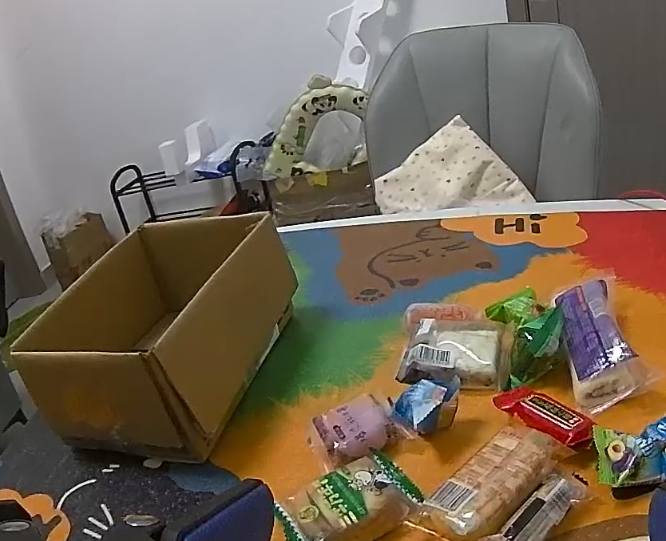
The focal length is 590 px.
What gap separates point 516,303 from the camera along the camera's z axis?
0.44 metres

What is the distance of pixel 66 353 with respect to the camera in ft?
1.27

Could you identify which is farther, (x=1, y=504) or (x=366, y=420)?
(x=366, y=420)

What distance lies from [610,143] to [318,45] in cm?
109.4

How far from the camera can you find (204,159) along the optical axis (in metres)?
2.23

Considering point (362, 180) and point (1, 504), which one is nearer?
point (1, 504)

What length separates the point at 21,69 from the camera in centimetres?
251.5

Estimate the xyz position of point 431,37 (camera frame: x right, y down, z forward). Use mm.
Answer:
(187, -493, 1182)

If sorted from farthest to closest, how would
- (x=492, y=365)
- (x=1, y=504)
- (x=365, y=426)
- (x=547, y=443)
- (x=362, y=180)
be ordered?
(x=362, y=180) → (x=492, y=365) → (x=365, y=426) → (x=547, y=443) → (x=1, y=504)

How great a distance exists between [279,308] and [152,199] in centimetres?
227.6

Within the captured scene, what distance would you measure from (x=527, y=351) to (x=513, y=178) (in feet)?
2.59

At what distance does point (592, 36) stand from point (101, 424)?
190.1cm

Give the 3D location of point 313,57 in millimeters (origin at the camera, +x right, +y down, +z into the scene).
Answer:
(-95, -774, 2095)

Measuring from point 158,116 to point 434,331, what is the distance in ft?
7.41

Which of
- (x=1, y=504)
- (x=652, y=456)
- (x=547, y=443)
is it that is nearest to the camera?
(x=1, y=504)

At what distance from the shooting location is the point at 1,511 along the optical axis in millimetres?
195

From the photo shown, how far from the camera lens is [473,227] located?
0.64m

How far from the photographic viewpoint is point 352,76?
77.59 inches

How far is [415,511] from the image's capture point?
0.31 metres

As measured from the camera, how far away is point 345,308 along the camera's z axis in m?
0.55

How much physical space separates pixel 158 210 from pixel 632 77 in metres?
2.01

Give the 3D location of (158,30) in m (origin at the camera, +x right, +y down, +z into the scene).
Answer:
(-0.738, -0.972, 2.226)

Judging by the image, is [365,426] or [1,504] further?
[365,426]
